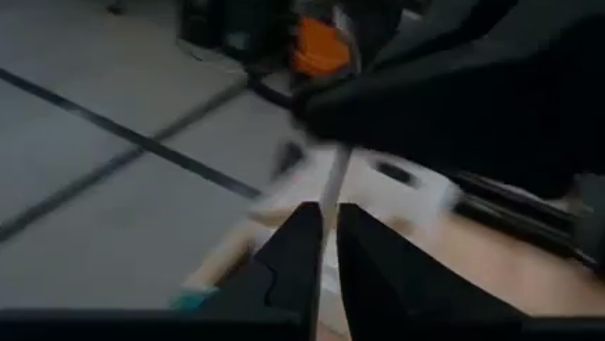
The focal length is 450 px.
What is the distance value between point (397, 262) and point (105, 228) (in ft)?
5.485

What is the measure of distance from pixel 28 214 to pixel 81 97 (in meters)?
0.882

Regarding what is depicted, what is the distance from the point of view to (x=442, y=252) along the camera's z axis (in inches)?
20.30

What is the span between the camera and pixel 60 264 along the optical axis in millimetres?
1424

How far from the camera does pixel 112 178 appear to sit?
180.0cm

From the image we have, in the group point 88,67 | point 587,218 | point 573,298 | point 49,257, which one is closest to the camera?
point 573,298

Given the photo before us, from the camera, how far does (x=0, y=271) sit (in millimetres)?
1371

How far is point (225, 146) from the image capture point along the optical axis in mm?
2106

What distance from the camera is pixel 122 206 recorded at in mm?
1683

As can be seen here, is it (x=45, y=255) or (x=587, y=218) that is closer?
(x=587, y=218)

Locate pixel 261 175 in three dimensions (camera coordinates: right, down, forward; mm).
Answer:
(-177, 19, 1965)

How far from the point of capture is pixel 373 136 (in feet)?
0.368

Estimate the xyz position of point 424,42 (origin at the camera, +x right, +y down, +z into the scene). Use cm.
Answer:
(3.4, -3.6, 12.4)

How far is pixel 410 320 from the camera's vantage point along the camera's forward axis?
6.2 cm

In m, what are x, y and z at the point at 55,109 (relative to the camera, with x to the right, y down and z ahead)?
(-1.189, -0.292, 2.131)

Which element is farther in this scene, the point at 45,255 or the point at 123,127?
the point at 123,127

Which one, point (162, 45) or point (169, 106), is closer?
point (169, 106)

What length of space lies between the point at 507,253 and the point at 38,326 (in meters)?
0.565

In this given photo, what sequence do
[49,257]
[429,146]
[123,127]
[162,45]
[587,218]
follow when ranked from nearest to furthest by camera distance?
[429,146]
[587,218]
[49,257]
[123,127]
[162,45]

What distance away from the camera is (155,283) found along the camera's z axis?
1424mm

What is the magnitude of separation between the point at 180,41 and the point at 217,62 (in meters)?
0.381

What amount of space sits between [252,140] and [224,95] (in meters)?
0.466

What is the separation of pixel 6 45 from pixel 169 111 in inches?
47.12
